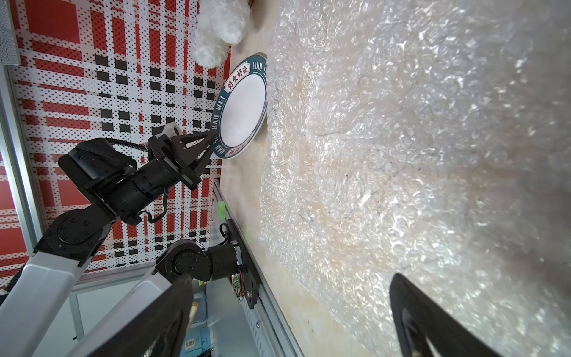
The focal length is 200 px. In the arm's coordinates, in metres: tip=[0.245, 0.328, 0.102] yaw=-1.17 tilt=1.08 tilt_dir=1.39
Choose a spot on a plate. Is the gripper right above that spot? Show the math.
Plate: pixel (241, 106)
Going straight down, the gripper lands at: (397, 255)
Gap right in the image ≈ -0.309 m
Gap up in the image ≈ 0.198 m
Image right, in the arm's axes = (cos(yaw), sin(yaw)) = (cos(-1.17), sin(-1.17)) = (0.390, -0.921)
Image up, in the arm's axes = (-sin(yaw), cos(yaw)) = (0.921, 0.390)
Move = gap right × image right + gap up × image up = -0.309 × (0.390, -0.921) + 0.198 × (0.921, 0.390) = (0.062, 0.362) m
Target = tip + move = (0.245, 0.328) + (0.062, 0.362) = (0.307, 0.690) m
Length of the move = √(0.062² + 0.362²) = 0.367 m
Lined up (within 0.02 m)? 0.367 ≥ 0.02, so no
